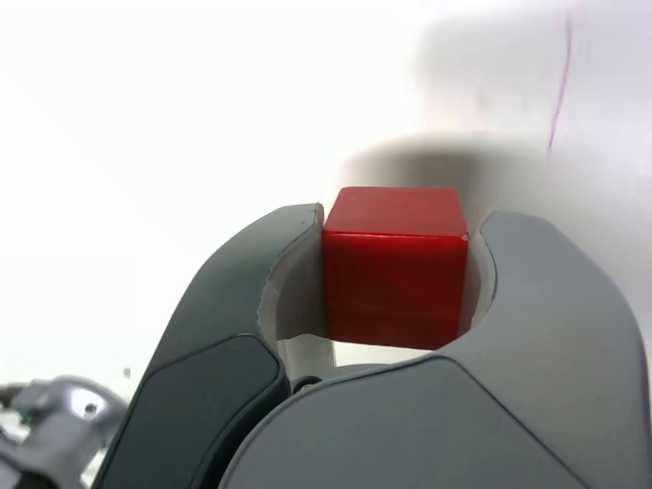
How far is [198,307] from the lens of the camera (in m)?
0.083

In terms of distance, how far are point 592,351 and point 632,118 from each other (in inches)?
7.41

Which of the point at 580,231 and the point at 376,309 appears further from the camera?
the point at 580,231

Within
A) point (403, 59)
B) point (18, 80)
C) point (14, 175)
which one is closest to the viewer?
point (403, 59)

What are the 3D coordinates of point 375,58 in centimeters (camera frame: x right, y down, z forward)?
(2.7, -9.6, 20.3)

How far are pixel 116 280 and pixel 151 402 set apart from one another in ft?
0.964

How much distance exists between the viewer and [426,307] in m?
0.113

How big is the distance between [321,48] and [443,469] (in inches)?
8.03

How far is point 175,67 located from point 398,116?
130mm

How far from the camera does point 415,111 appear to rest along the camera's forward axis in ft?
0.696

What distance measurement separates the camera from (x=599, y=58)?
0.184 m

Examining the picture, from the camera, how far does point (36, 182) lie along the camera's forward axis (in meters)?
0.288

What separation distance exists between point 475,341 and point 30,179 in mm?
333

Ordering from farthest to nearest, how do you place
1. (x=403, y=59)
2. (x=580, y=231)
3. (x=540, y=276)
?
(x=580, y=231), (x=403, y=59), (x=540, y=276)

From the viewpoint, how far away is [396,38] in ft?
0.644

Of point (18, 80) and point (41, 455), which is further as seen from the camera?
point (41, 455)

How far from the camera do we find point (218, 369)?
69mm

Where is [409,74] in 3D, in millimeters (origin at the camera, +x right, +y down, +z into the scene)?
(44, -87, 204)

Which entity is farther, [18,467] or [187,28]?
[18,467]

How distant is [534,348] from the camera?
0.208ft

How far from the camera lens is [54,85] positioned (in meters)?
0.246

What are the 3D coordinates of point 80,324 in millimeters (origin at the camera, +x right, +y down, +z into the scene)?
(-222, 73, 361)

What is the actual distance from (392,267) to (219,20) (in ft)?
0.577
